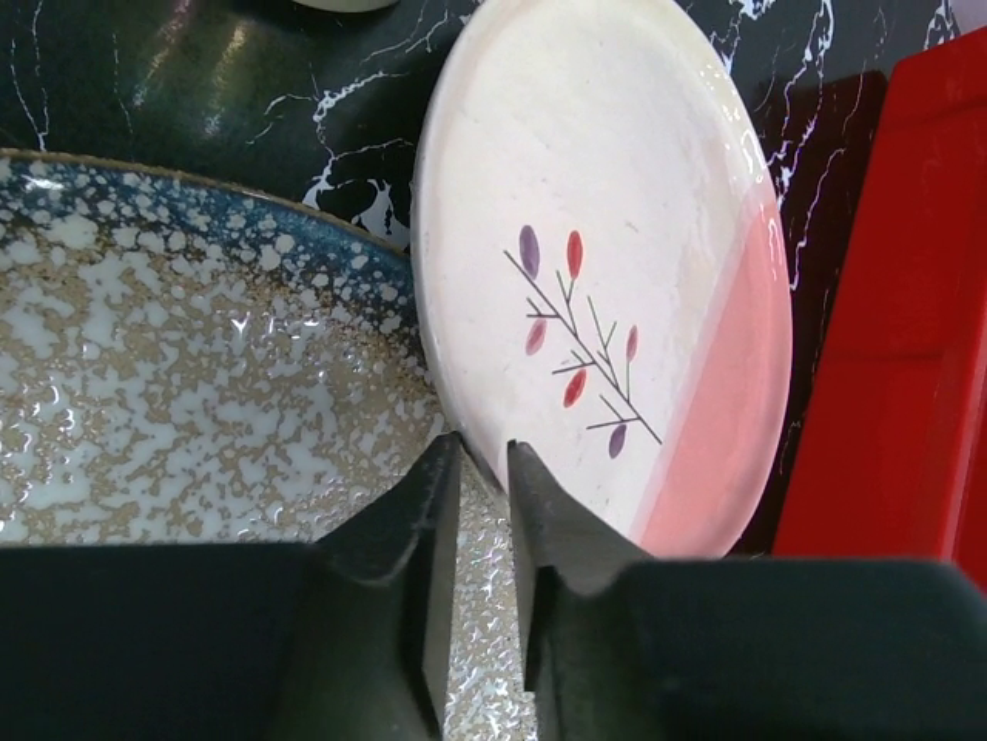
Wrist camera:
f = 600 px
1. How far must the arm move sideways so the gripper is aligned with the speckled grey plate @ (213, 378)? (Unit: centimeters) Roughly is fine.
left 6 centimeters
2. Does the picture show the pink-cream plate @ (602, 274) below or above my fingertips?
above
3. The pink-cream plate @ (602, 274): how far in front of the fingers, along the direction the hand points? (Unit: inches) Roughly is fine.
3 inches
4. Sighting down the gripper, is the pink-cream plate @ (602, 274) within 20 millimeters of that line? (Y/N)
N
